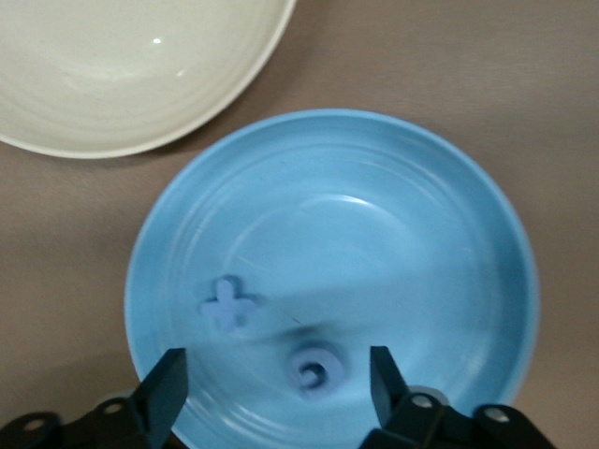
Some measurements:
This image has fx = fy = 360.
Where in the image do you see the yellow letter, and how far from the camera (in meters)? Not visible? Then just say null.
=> null
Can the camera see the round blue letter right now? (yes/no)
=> Yes.
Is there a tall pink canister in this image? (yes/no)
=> No.
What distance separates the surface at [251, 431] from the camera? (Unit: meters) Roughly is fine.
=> 0.20 metres.
